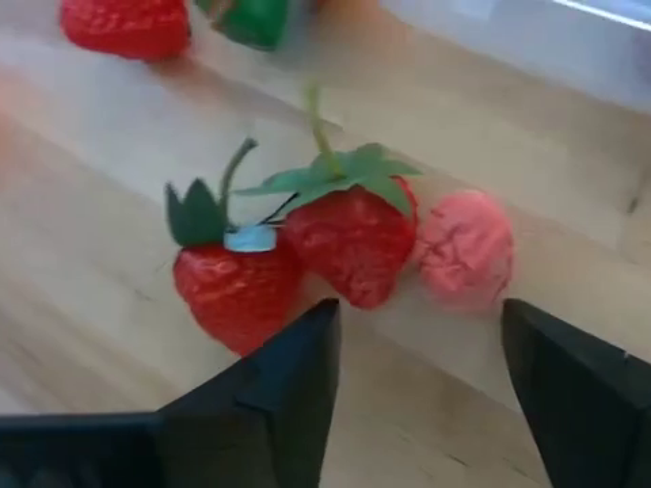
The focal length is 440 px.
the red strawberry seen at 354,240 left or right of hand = left
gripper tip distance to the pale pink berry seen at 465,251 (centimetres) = 2.0
